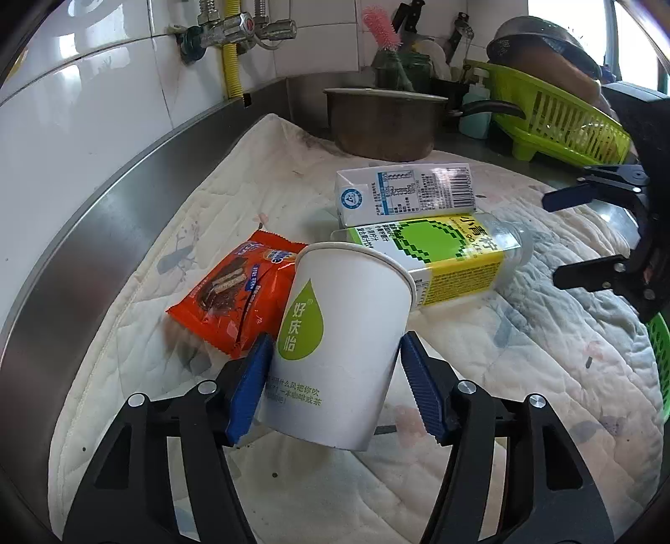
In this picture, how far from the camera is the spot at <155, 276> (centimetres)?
15.5 centimetres
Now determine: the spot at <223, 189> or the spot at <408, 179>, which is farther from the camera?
The spot at <223, 189>
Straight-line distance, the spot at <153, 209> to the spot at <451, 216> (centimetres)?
22.5 centimetres
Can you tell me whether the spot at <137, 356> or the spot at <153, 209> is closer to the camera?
The spot at <137, 356>
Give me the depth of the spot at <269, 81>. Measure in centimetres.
34.7 centimetres
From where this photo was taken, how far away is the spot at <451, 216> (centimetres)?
17.5 centimetres
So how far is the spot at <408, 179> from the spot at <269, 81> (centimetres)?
35.6 centimetres
